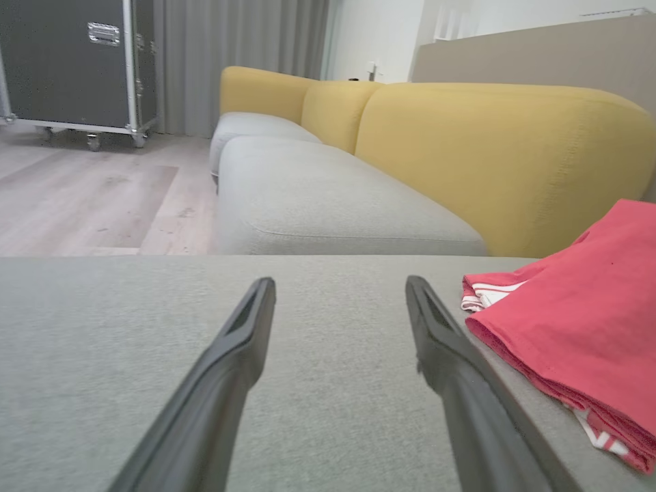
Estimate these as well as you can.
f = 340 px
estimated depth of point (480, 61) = 128.1 centimeters
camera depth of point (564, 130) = 64.5 centimeters
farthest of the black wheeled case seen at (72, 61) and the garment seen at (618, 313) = the black wheeled case
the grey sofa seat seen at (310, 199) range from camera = 68.4 centimeters
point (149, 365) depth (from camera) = 20.8 centimeters
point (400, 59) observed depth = 185.6 centimeters
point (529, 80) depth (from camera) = 105.7 centimeters
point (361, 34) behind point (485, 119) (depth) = 158.0 centimeters
